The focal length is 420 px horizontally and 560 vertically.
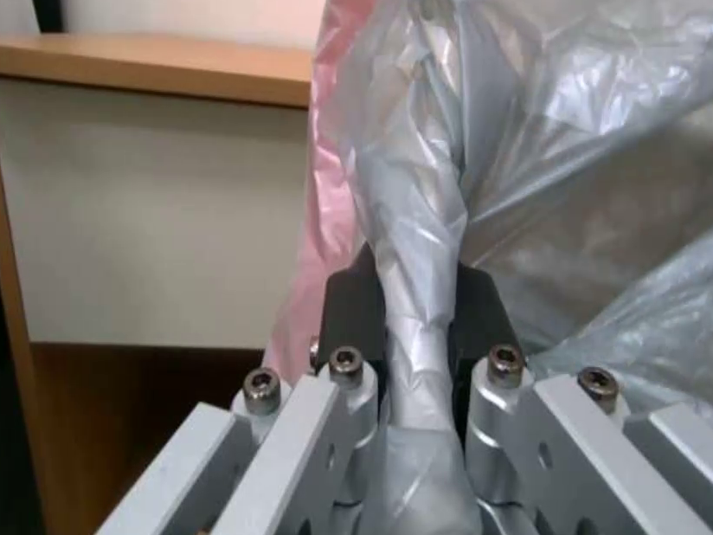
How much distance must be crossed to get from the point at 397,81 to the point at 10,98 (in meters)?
0.271

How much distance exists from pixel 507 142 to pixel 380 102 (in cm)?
3.6

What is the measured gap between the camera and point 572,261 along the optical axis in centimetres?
12.8

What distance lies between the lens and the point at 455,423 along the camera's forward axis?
8.9 centimetres

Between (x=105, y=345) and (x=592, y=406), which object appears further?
(x=105, y=345)

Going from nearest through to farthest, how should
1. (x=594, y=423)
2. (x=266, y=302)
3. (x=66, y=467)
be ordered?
(x=594, y=423) < (x=266, y=302) < (x=66, y=467)

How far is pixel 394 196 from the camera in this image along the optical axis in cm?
10.6

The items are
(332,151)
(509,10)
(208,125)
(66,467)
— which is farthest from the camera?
(66,467)

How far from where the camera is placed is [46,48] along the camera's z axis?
25.1cm

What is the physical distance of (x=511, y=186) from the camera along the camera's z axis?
117mm

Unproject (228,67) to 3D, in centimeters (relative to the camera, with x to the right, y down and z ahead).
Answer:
(-8.5, -10.0, 28.0)

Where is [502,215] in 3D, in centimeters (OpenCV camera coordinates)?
(4.2, -1.1, 12.0)

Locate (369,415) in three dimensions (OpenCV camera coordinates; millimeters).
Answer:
(3, 21, 81)

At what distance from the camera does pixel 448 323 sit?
0.094 metres

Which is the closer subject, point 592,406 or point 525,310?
point 592,406

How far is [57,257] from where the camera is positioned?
29.4 cm

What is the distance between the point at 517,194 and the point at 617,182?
1.17 inches

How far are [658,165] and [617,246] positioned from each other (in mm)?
20

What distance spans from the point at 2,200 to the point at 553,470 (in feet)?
1.133

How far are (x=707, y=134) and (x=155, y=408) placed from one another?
24.50 inches

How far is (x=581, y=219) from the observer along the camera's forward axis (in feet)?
0.404

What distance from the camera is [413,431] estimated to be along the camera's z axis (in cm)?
8.5
